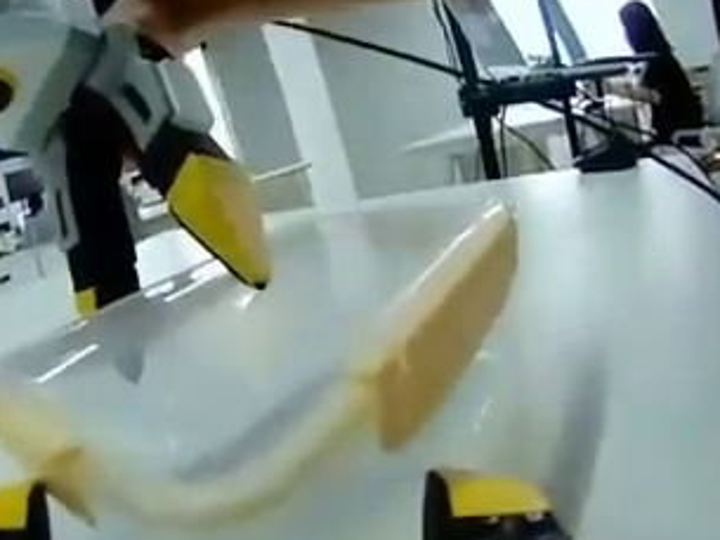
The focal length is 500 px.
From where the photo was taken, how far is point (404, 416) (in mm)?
108

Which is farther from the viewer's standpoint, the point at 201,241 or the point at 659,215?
the point at 659,215

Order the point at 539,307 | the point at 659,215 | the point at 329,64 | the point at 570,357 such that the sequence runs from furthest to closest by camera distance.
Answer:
the point at 329,64, the point at 659,215, the point at 539,307, the point at 570,357

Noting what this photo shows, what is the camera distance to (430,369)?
0.118 metres

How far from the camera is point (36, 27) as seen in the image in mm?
168

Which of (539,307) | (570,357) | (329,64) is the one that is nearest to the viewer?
(570,357)

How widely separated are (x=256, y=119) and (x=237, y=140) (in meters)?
0.347

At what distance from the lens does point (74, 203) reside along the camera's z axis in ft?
0.701

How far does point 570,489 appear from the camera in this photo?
14.6cm

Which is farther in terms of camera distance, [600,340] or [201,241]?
[600,340]

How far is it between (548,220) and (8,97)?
1.465 ft

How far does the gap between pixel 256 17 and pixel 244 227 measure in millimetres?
153

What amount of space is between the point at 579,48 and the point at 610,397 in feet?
5.028

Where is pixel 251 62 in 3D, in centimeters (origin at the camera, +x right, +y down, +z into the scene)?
(-97.8, -201.3, 447.1)

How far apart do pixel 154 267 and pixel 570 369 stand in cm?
68.4

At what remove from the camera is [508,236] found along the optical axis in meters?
0.177

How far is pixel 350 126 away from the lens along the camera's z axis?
5.562m

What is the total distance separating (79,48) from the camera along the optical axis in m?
0.186

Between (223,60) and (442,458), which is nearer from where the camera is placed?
(442,458)

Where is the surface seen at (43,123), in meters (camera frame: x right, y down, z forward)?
(-0.152, -0.073, 0.202)

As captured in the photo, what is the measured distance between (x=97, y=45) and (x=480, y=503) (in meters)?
0.233

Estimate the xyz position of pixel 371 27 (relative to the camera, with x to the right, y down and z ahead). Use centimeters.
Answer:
(24.7, -263.9, 507.3)

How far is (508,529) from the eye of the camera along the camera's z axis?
0.273 ft
